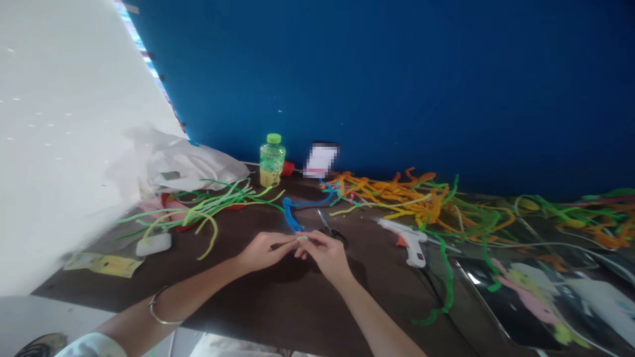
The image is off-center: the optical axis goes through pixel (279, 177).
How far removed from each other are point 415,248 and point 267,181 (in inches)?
15.57

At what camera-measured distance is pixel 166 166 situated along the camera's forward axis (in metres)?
0.36

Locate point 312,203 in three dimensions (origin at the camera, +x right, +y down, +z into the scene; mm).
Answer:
(87, 92, 422)

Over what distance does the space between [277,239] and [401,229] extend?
30.5cm

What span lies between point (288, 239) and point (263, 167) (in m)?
0.22

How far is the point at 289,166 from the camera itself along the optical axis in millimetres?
492

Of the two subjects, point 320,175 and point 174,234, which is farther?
point 320,175

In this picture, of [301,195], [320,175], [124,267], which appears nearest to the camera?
[124,267]

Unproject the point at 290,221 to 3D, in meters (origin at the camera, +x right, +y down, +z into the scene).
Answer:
(0.027, 0.135, 0.371)

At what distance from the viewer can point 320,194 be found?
47.7 centimetres

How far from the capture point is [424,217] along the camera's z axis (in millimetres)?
425

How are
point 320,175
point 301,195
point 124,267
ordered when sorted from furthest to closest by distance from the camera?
point 320,175 > point 301,195 > point 124,267

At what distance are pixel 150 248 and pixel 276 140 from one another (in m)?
0.38

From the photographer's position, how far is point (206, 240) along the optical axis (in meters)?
0.34

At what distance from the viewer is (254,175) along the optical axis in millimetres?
526

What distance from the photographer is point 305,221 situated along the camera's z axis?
1.303 ft

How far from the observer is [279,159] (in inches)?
14.82

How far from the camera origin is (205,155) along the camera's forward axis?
403 mm

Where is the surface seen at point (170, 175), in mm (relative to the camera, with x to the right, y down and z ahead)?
(-265, -9, 383)

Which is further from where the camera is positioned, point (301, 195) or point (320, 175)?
point (320, 175)

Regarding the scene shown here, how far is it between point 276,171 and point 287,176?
11.7 centimetres

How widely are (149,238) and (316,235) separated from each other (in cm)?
32.7
